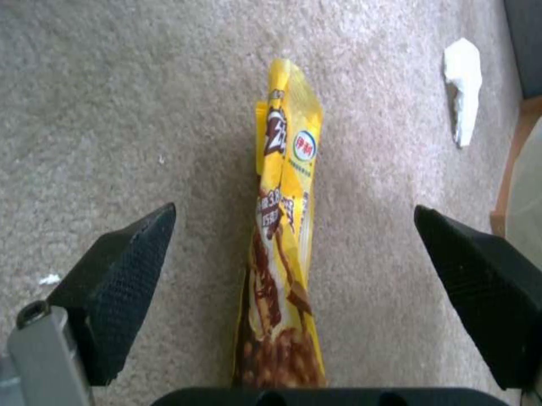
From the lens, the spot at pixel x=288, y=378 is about 15.4 cm away.
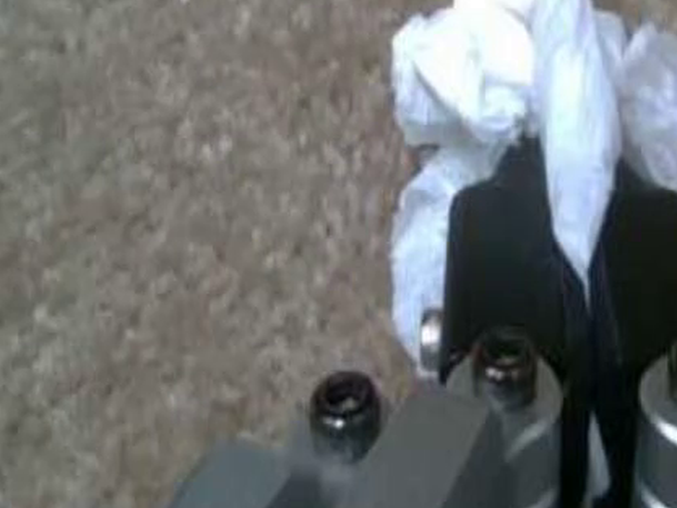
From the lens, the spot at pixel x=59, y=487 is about 11.8 cm away.
